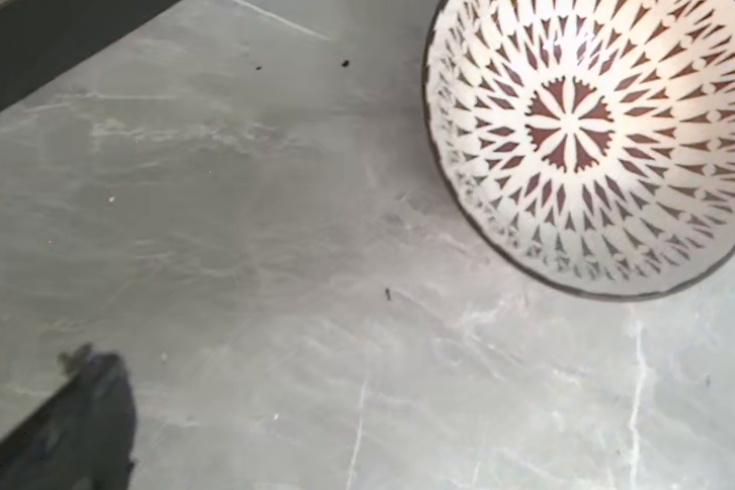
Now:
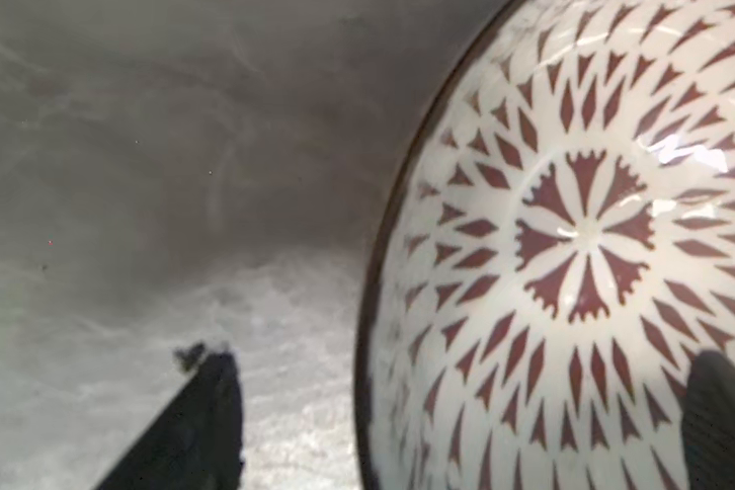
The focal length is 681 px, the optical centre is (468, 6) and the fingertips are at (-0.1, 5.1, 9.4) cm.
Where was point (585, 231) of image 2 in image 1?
[567, 121]
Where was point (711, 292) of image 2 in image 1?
[653, 131]
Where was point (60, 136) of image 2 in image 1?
[288, 156]
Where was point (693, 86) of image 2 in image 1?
[596, 22]
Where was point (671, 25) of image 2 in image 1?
out of view
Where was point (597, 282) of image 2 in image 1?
[585, 148]
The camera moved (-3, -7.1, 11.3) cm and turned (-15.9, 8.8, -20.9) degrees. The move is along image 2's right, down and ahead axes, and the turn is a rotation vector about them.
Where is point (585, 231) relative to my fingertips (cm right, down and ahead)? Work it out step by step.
Same point in image 1: (567, 121)
Lens distortion: small
Without the rotation = (567, 121) rotated by (15.9, -8.8, 20.9) degrees = (450, -57)
Disparity in y = -57 - 231 = -288 px
Pixels from centre = -57 - 6 = -63 px
Depth = (focal length * move down - pixels from centre * move ahead) / disparity = (681 * (-7.1) - (-63) * 11.3) / (-288) = (-4835.1 - (-711.9)) / (-288) = -4123.2 / (-288) = 14.3 cm
Right of the camera ≈ 2.5 cm
Down from the camera ≈ 4.4 cm
From the fingertips = (right, down, depth) - fingertips = (2.5, 4.4, 14.3) - (-0.1, 5.1, 9.4) = (2.6, -0.7, 4.9) cm
Would closing now pinch that exact spot? no
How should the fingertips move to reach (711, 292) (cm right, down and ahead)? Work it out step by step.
Same point in image 1: (653, 131)
Lens distortion: small
Without the rotation = (653, 131) rotated by (15.9, -8.8, 20.9) degrees = (523, -20)
Disparity in y = -20 - 292 = -312 px
Pixels from centre = -20 - 6 = -26 px
Depth = (focal length * move down - pixels from centre * move ahead) / disparity = (681 * (-7.1) - (-26) * 11.3) / (-312) = (-4835.1 - (-293.8)) / (-312) = -4541.3 / (-312) = 14.6 cm
Right of the camera ≈ 5.2 cm
Down from the camera ≈ 5.7 cm
From the fingertips = (right, down, depth) - fingertips = (5.2, 5.7, 14.6) - (-0.1, 5.1, 9.4) = (5.3, 0.6, 5.2) cm
Would closing now pinch that exact spot? no
